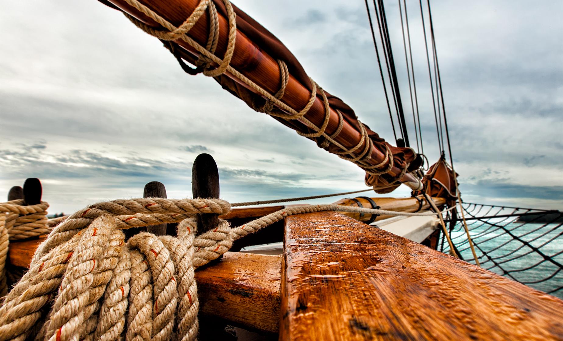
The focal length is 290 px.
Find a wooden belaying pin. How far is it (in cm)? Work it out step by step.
Position in the image: (205, 188)
Opposite edges: (203, 153), (207, 230)
Size in pixels = √((207 − 203)² + (230 − 153)²) = 77 px
Actual size ≈ 14.0 cm
Distance from the camera = focal length × actual size ÷ size in pixels = 290 × 14.0 ÷ 77 = 52.7 cm
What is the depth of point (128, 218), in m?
0.478
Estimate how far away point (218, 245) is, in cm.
52.2
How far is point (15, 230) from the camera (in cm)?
70.9
